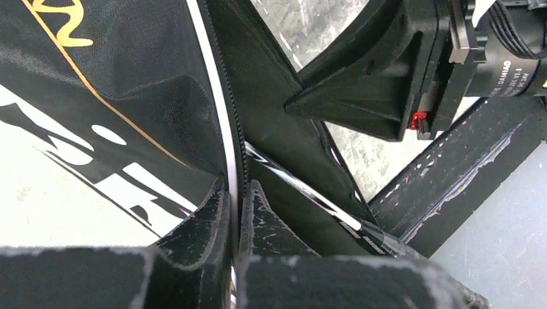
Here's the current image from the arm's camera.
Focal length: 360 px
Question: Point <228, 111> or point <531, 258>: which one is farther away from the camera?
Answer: Point <531, 258>

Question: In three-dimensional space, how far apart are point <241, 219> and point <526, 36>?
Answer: 16.9 centimeters

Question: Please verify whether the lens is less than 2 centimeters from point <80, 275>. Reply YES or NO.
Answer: NO

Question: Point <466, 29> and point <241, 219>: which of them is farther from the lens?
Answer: Point <466, 29>

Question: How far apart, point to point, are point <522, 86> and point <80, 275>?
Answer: 22.1 centimeters

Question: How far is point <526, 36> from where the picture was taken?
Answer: 17.6 centimeters

